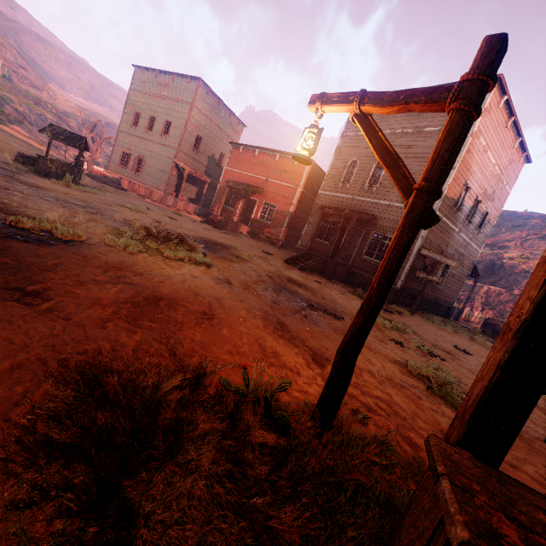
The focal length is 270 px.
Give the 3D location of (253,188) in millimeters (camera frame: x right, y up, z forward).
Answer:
(-1452, 6423, 20656)

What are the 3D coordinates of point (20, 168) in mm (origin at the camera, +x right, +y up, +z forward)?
(-10670, 4408, 11516)

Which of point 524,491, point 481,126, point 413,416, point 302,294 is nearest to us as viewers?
point 524,491

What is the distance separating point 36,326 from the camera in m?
2.42

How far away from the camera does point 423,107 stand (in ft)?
7.45

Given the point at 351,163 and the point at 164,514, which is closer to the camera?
the point at 164,514

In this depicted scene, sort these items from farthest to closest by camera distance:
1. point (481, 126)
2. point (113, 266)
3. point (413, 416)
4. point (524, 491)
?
point (481, 126), point (113, 266), point (413, 416), point (524, 491)

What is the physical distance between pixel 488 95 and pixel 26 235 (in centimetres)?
1733

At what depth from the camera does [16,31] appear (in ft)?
225

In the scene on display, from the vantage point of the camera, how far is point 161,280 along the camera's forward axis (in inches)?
190

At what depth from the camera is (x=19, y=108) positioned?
3497 centimetres

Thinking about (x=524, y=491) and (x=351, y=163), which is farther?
(x=351, y=163)

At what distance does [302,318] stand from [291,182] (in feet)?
54.7

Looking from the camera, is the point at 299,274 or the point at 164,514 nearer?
the point at 164,514

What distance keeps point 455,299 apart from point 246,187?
16426 mm

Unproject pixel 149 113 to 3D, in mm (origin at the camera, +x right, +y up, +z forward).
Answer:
(-11487, 14905, 25438)

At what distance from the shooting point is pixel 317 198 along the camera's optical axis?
19.0 meters

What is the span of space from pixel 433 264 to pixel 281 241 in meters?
11.1

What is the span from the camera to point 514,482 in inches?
39.5

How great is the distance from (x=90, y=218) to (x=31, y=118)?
4327 centimetres

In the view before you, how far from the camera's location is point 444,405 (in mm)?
4121

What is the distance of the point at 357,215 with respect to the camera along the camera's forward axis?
1435cm

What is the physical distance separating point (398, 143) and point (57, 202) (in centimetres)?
1590
